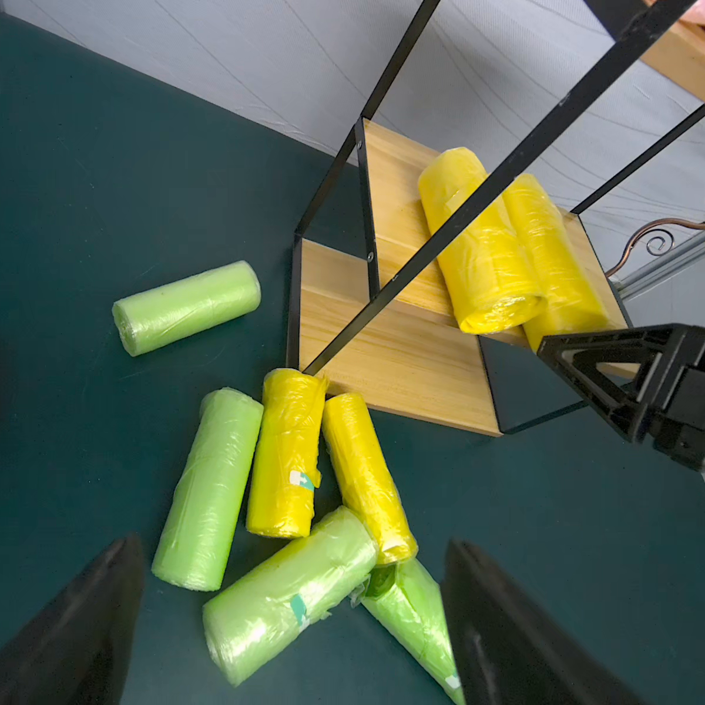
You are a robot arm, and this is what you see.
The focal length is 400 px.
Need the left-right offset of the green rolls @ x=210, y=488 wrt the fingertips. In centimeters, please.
left: 6.5

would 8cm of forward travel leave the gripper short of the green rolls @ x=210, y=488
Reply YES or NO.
YES.

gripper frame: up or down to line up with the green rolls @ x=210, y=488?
down

